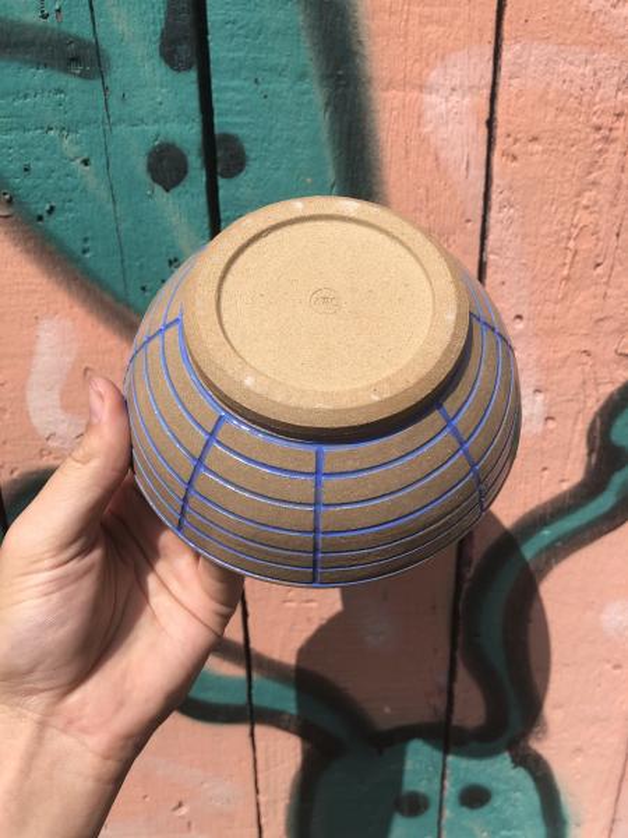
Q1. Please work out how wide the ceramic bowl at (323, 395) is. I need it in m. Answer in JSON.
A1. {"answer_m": 0.152}

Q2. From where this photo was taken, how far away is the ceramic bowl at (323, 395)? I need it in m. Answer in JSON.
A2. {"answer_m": 0.498}

